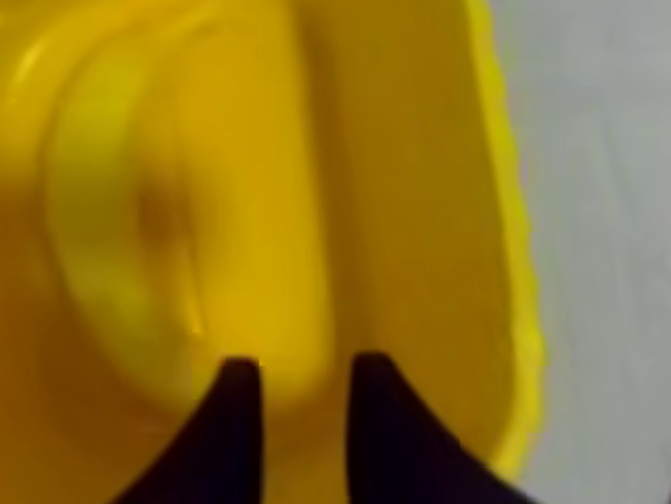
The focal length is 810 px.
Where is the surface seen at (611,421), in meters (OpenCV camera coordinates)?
(0.111, 0.068, 0.306)

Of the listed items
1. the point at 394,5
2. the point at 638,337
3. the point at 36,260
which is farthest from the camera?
the point at 638,337

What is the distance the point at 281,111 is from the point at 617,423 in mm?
181

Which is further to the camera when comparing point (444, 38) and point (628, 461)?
point (628, 461)

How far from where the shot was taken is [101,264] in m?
0.290

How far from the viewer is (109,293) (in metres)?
0.290

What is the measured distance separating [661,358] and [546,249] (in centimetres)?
6.7

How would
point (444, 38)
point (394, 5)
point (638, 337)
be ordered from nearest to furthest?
point (444, 38), point (394, 5), point (638, 337)

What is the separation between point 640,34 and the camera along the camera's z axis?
32.4cm

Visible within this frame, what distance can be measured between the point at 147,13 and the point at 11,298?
11.9 centimetres

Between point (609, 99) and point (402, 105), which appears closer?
point (402, 105)

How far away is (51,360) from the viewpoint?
27.5cm

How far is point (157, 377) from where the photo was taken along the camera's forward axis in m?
0.288

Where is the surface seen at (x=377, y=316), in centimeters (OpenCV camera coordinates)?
(1.4, 2.2, 27.7)

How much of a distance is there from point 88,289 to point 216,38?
0.106m

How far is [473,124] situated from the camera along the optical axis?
0.199m

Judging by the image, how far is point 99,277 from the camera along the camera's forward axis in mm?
290

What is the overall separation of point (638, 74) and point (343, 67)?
135 millimetres

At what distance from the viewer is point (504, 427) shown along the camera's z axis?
0.189m

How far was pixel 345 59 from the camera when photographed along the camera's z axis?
0.276 m

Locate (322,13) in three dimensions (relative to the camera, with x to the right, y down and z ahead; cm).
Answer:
(-0.4, -8.5, 28.1)

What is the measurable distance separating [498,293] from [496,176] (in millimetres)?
29

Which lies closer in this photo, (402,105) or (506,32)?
(402,105)
